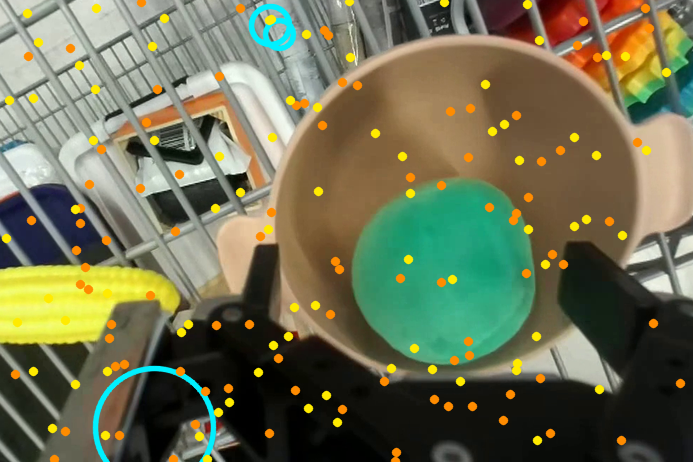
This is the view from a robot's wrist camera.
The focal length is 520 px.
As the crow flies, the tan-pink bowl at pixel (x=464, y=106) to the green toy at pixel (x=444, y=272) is 6.0 cm.
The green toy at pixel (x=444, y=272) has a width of 6.8 cm.
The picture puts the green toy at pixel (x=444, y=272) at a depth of 18.4 cm.
